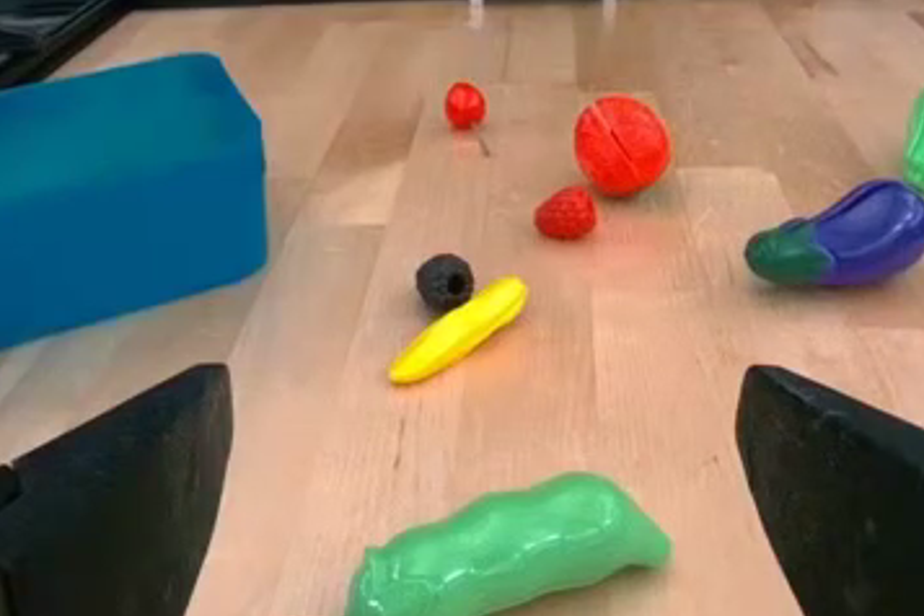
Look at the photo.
Question: If the blue tupperware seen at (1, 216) were removed, would the number of items to the left of the gripper, from the camera's view, go down?
Answer: Yes.

Question: Suppose someone pokes the blue tupperware so it slides right in the picture; does it go away from the centre or toward the centre of the frame?
Answer: Toward the centre.

